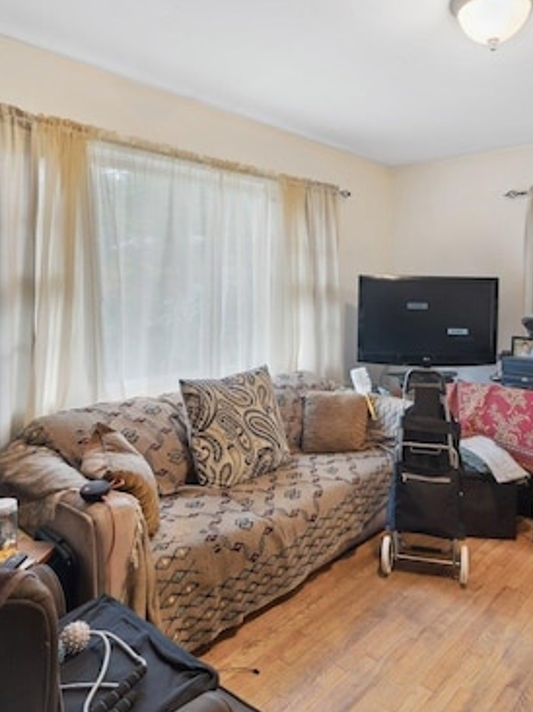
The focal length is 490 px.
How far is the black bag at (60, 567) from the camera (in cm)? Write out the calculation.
Edge pixels: (39, 527), (76, 607)
Real size ≈ 29.2 cm
Apparent size = √((76 - 39)² + (607 - 527)²) = 88 px
Depth = focal length × real size / apparent size = 490 × 29.2 / 88 = 162.6 cm
